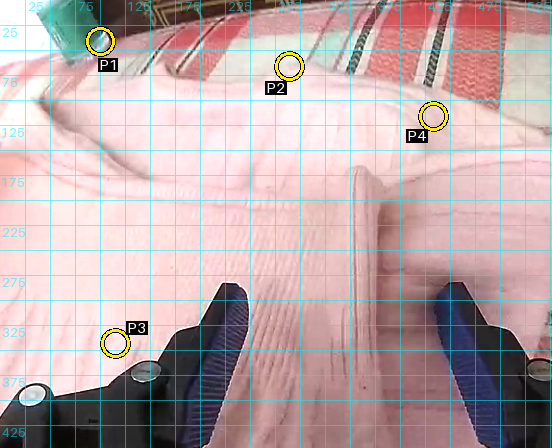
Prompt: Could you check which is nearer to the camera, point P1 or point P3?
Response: point P3

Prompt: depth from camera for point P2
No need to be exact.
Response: 244 mm

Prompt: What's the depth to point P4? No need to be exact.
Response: 179 mm

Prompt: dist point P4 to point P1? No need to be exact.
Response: 443 mm

